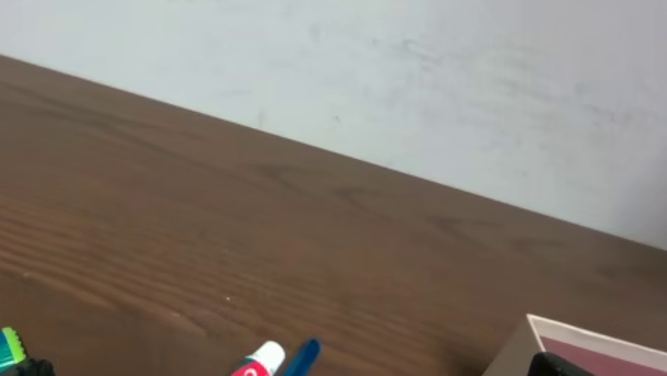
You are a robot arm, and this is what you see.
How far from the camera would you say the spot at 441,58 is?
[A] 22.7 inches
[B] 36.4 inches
A
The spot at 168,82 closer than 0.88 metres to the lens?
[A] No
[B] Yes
B
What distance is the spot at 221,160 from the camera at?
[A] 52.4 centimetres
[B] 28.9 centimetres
A
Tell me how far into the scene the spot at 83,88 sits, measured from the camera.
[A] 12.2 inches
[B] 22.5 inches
B
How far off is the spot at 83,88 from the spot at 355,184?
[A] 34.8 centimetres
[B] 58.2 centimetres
A
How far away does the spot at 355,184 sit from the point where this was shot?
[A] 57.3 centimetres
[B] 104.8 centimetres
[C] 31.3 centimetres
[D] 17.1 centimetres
A
